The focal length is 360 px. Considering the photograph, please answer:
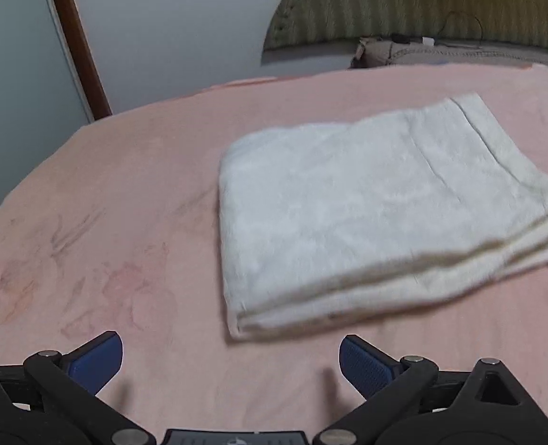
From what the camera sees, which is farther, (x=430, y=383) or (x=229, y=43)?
(x=229, y=43)

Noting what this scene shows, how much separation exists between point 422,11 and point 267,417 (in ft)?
5.013

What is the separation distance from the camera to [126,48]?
1.258 metres

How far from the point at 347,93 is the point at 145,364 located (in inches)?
19.72

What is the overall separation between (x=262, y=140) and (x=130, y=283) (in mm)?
170

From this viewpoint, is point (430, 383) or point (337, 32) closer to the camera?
point (430, 383)

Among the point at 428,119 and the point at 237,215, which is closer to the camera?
the point at 237,215

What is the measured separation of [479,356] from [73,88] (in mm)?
1524

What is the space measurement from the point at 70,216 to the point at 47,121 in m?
0.958

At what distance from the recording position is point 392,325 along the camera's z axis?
0.185 meters

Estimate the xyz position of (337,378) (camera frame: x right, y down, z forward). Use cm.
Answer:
(3.3, 7.7, 16.3)

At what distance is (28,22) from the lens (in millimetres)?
883

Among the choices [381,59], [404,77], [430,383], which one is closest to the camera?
[430,383]

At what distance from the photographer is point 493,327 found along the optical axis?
6.70 inches

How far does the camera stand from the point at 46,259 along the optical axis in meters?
0.273

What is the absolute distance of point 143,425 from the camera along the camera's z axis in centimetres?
15.0

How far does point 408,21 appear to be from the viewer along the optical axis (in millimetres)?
1196

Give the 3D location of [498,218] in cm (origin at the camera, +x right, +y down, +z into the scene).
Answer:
(14.7, -0.6, 19.7)

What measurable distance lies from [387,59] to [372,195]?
99.8 centimetres

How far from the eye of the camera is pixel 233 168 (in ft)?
0.931

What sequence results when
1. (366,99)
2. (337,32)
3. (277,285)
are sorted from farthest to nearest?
(337,32) → (366,99) → (277,285)

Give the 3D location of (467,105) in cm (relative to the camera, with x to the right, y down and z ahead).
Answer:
(19.5, -12.0, 30.3)

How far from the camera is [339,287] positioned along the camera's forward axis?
173 millimetres
